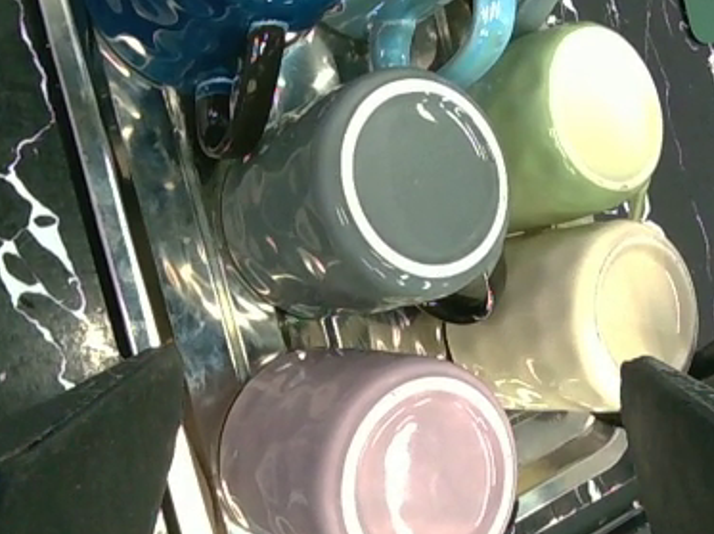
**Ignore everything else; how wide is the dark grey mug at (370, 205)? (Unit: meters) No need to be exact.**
0.08 m

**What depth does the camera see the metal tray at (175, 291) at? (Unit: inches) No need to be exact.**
12 in

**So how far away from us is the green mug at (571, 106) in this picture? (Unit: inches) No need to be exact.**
12 in

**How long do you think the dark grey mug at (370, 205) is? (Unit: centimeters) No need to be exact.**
11 cm

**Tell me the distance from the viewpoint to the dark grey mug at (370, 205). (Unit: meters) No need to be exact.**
0.25 m

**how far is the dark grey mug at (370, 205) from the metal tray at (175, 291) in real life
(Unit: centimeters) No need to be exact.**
10 cm

